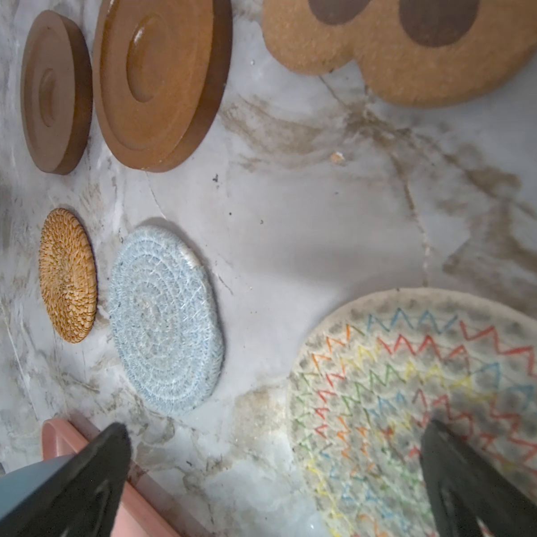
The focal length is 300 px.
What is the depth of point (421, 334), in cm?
9.5
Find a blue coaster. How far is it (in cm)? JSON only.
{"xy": [167, 332], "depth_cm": 17.4}
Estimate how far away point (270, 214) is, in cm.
13.2
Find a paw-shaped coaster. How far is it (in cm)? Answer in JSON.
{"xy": [435, 53], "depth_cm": 8.6}
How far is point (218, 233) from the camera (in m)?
0.152
